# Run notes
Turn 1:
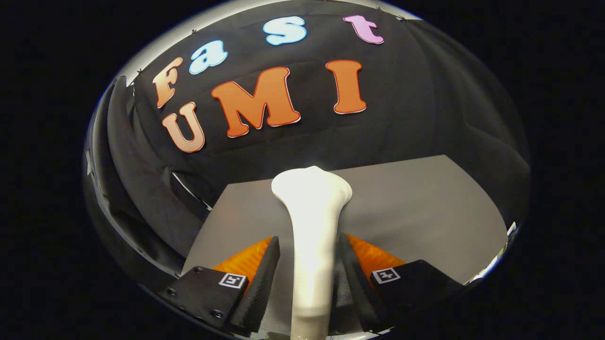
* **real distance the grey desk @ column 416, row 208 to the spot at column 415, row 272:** 7 in
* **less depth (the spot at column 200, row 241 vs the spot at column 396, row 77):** the spot at column 200, row 241
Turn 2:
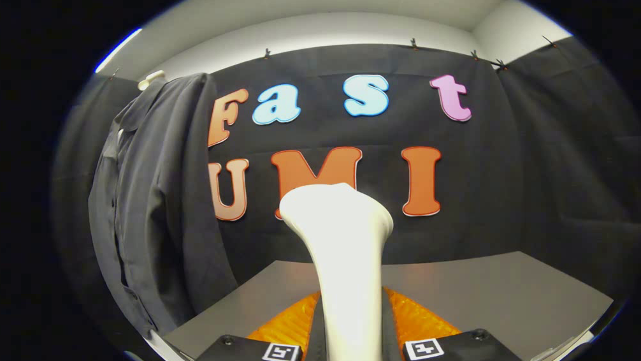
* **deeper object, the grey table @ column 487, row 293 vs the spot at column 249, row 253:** the spot at column 249, row 253
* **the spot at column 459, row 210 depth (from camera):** 30 in
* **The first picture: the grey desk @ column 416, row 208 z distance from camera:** 8 in
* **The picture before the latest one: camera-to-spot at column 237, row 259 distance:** 4 in
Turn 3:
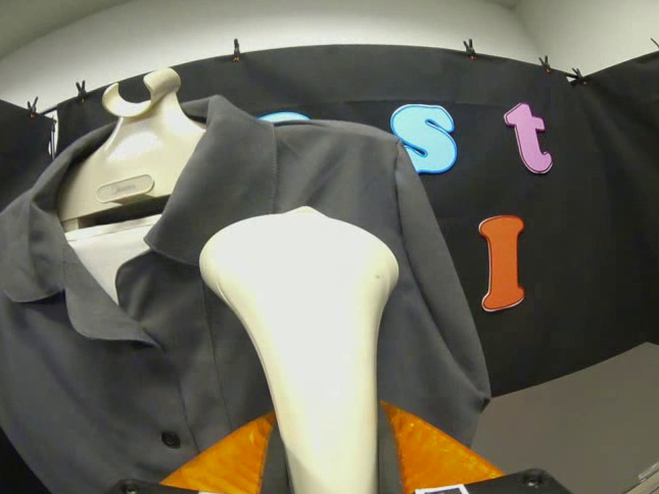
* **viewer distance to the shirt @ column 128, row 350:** 7 in
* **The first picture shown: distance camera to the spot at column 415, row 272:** 2 in
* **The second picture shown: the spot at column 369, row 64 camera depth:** 34 in
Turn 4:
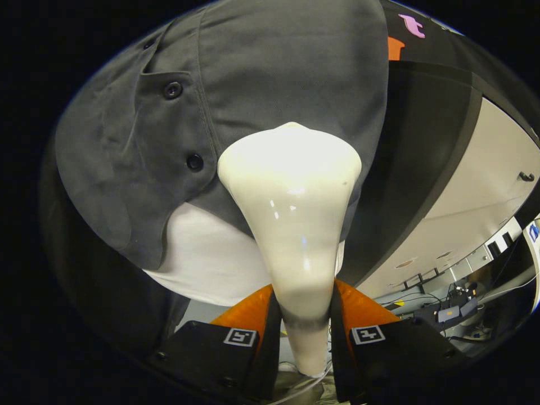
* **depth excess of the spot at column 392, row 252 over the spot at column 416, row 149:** 4 in
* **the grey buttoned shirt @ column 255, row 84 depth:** 4 in
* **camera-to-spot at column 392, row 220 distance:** 7 in
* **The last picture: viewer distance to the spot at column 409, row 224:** 6 in
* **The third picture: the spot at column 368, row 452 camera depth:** 4 in
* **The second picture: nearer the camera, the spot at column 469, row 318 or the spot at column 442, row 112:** the spot at column 469, row 318
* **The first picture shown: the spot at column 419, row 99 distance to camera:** 24 in
